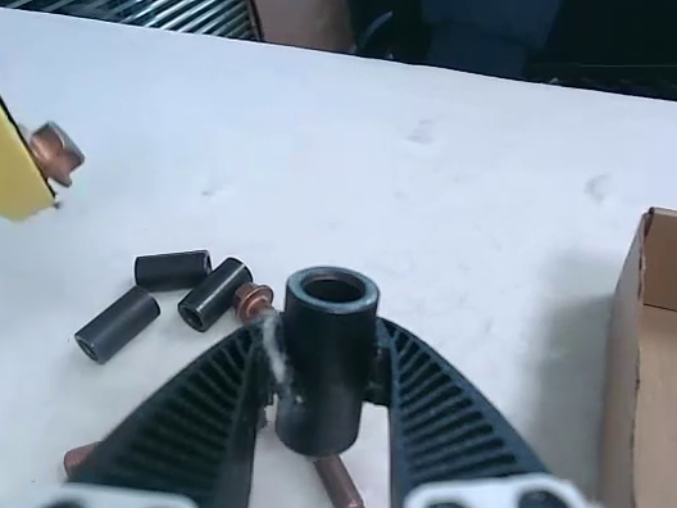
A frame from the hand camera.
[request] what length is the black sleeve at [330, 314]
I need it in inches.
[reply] ~1.7 in
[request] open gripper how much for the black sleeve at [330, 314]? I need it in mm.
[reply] ~23 mm
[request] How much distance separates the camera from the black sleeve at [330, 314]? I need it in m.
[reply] ~0.114 m
